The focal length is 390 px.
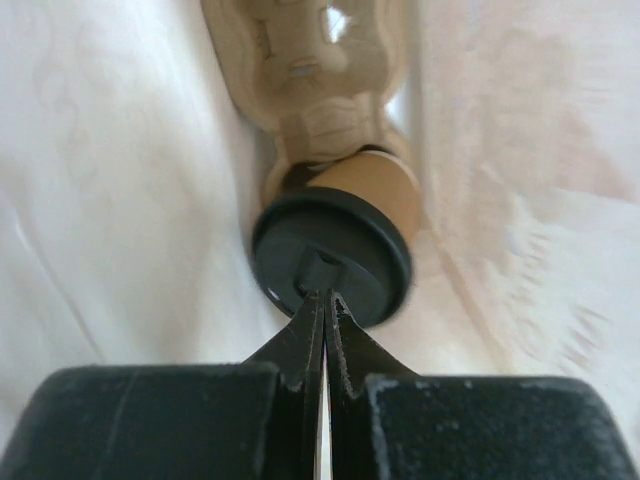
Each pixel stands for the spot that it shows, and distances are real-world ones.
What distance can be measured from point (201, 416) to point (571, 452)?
2.9cm

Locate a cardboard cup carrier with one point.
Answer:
(311, 70)

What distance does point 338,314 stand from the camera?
0.114 metres

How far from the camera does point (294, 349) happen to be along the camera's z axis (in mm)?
87

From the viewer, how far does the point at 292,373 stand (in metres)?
0.073

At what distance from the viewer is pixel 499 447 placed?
0.098 ft

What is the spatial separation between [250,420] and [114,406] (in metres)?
0.011

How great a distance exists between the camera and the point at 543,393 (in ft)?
0.107

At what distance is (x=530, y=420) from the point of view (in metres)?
0.031

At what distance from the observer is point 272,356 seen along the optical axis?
0.083 m

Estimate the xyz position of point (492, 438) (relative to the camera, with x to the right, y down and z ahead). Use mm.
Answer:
(13, 15, 30)

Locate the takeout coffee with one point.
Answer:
(335,251)

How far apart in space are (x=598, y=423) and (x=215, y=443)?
1.20 inches

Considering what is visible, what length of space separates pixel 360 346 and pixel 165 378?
6.2cm

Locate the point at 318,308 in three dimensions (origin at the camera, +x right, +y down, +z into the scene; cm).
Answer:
(-0.3, 1.9, 11.9)

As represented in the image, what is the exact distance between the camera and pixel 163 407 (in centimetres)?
3.2
